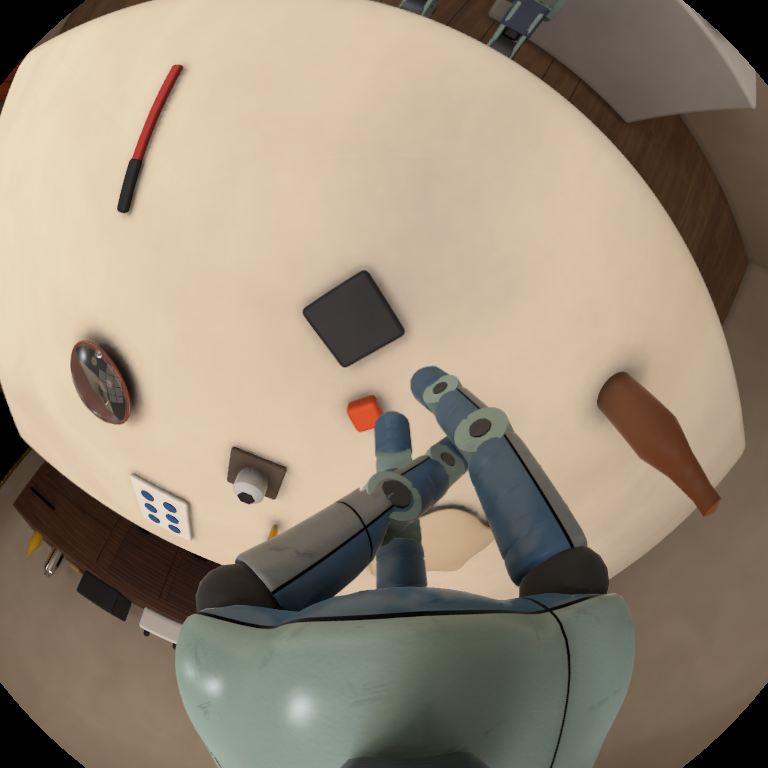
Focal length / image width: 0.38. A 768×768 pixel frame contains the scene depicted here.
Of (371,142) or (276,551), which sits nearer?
(276,551)

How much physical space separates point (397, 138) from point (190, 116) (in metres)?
0.181

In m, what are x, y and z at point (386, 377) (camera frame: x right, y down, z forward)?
(0.002, -0.006, 0.268)

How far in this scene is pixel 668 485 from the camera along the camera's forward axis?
42.6cm

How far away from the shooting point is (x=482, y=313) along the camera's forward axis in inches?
9.31

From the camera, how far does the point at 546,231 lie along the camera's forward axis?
7.75 inches

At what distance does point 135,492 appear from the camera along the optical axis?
0.366 m

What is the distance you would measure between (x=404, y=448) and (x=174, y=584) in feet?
5.917

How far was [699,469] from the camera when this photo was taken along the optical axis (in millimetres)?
144

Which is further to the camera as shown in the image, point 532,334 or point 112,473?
point 112,473

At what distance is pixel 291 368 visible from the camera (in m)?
0.261

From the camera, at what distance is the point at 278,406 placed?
0.283 m

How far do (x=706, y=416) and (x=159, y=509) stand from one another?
1.056 meters

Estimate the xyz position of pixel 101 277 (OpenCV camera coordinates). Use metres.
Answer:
(-0.306, -0.115, 0.196)

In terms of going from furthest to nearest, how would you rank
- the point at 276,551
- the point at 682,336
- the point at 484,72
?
the point at 682,336, the point at 484,72, the point at 276,551

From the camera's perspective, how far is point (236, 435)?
0.303 metres

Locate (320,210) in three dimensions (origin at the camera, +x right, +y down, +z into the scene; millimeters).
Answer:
(-48, -131, 192)

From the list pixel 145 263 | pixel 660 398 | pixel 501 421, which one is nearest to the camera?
pixel 501 421

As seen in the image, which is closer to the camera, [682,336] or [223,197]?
[223,197]

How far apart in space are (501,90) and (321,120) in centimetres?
14.5

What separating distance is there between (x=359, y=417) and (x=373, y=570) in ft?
1.179

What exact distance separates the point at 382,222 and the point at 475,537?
1.381 feet

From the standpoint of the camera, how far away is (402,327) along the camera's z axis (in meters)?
0.235
